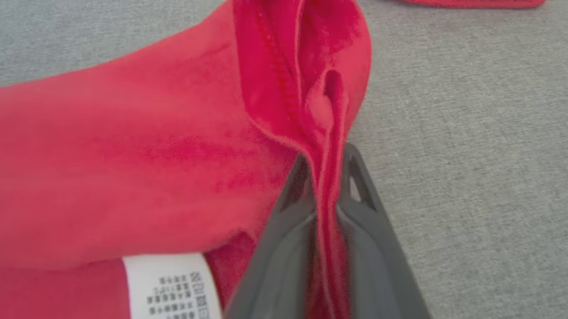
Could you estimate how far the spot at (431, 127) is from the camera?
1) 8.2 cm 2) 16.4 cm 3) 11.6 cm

2)

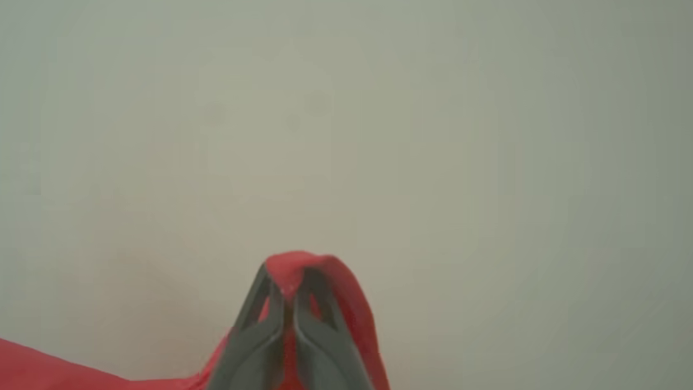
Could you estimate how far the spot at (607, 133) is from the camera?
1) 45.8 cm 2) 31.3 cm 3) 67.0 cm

2)

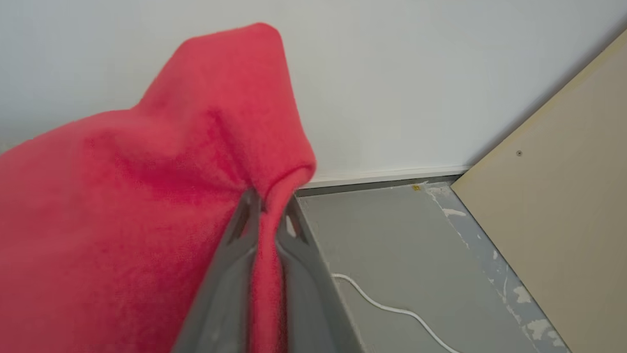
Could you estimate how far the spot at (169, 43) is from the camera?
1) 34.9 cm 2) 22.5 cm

1)

